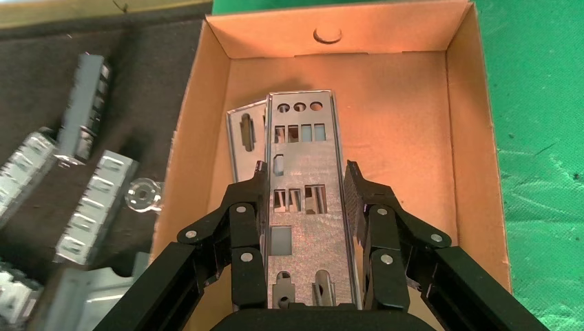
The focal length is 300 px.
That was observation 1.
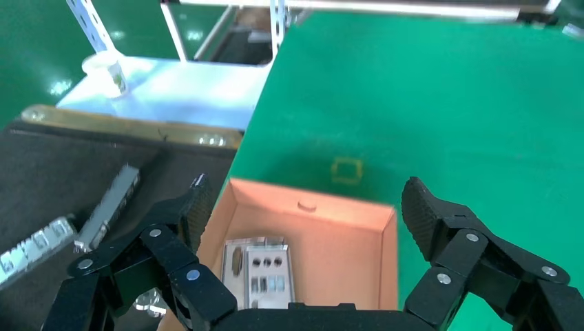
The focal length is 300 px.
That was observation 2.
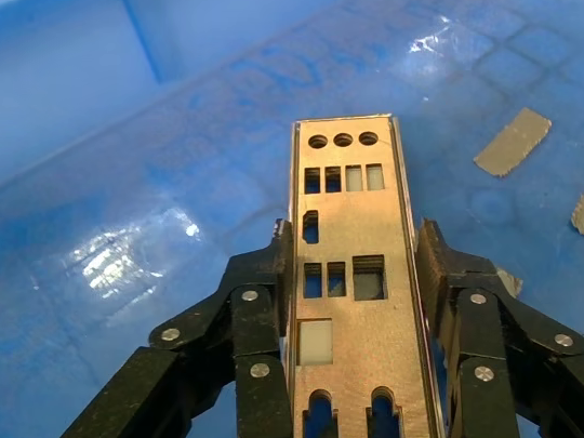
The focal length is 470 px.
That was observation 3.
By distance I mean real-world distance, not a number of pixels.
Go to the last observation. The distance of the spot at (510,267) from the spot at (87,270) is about 15.5 cm.
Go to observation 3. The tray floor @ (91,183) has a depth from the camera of 20.6 cm.
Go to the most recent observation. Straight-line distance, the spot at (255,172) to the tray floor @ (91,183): 7.0 cm.
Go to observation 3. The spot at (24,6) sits 17.9 cm from the camera.
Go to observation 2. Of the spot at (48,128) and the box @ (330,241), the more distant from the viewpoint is the spot at (48,128).
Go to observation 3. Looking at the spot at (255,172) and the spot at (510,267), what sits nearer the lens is the spot at (510,267).
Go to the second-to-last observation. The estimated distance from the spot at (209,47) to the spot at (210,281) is 137.0 cm.
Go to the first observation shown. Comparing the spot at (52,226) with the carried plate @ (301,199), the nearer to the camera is the carried plate @ (301,199).
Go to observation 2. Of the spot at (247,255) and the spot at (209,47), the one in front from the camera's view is the spot at (247,255).
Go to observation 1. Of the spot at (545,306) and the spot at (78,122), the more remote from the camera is the spot at (78,122).
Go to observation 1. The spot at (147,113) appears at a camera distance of 34.8 cm.
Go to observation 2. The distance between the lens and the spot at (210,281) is 8.4 cm.
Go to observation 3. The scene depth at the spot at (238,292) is 12.1 cm.
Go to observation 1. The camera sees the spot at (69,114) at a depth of 34.0 cm.
